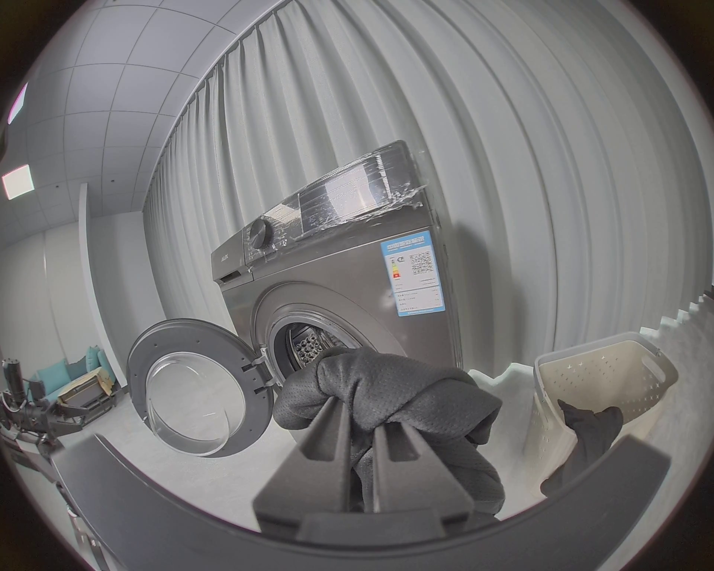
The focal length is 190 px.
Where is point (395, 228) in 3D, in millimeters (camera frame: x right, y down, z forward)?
(50, -75, 249)

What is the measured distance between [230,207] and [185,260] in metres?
1.188

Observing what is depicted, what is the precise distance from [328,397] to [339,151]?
100.9 cm

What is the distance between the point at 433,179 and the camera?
0.686 metres

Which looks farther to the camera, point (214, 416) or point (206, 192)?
point (206, 192)

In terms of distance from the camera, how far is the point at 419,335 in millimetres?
276

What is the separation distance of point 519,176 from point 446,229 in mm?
365

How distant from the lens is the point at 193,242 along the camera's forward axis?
58.85 inches

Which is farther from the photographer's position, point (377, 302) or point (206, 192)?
point (206, 192)

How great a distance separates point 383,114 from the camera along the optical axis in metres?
0.636

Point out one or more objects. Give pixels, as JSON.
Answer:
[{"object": "teal sofa", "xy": [70, 376]}, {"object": "panelled ceiling", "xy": [96, 81]}]

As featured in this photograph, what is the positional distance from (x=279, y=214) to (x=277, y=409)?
0.334m

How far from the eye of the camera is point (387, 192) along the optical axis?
23.3 centimetres

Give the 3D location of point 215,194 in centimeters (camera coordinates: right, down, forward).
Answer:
(-109.2, -69.5, 118.6)

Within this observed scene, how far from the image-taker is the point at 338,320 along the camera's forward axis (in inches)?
13.73

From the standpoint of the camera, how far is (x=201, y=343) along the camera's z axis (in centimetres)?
41.0

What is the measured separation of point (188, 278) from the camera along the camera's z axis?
1.734 metres

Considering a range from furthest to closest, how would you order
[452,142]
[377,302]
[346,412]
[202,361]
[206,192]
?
[206,192], [452,142], [202,361], [377,302], [346,412]
